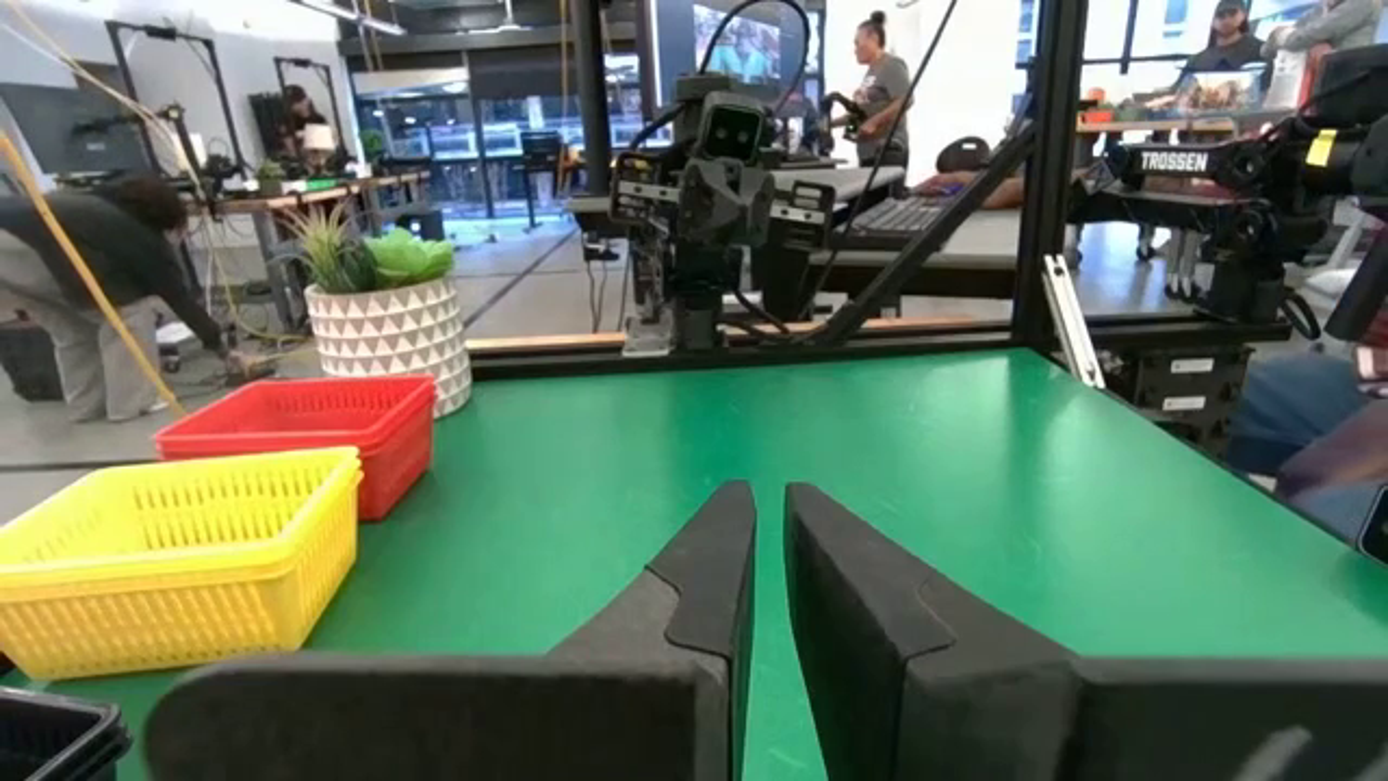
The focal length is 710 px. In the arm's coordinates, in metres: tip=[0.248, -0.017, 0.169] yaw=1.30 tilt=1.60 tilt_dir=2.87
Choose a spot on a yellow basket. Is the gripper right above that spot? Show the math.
Yellow basket: at (176, 565)
Where the gripper would land: below the image
Offset right in the image ≈ -0.251 m
Offset up in the image ≈ 0.174 m
Image right, in the arm's axes = (cos(yaw), sin(yaw)) = (cos(1.30), sin(1.30)) = (0.267, 0.964)
Image up, in the arm's axes = (-sin(yaw), cos(yaw)) = (-0.964, 0.267)
Move = offset right × image right + offset up × image up = -0.251 × (0.267, 0.964) + 0.174 × (-0.964, 0.267) = (-0.235, -0.196) m
Goal = tip + move = (0.248, -0.017) + (-0.235, -0.196) = (0.013, -0.213) m
Distance to move = √((-0.235)² + (-0.196)²) = 0.306 m
Lined up (within 0.02 m)? 0.306 ≥ 0.02, so no
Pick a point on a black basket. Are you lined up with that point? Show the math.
Black basket: at (66, 738)
Where the gripper would land: below the image
Offset right in the image ≈ -0.230 m
Offset up in the image ≈ 0.089 m
Image right, in the arm's axes = (cos(yaw), sin(yaw)) = (cos(1.30), sin(1.30)) = (0.267, 0.964)
Image up, in the arm's axes = (-sin(yaw), cos(yaw)) = (-0.964, 0.267)
Move = offset right × image right + offset up × image up = -0.230 × (0.267, 0.964) + 0.089 × (-0.964, 0.267) = (-0.147, -0.198) m
Goal = tip + move = (0.248, -0.017) + (-0.147, -0.198) = (0.101, -0.215) m
Distance to move = √((-0.147)² + (-0.198)²) = 0.247 m
Lined up (within 0.02 m)? 0.247 ≥ 0.02, so no
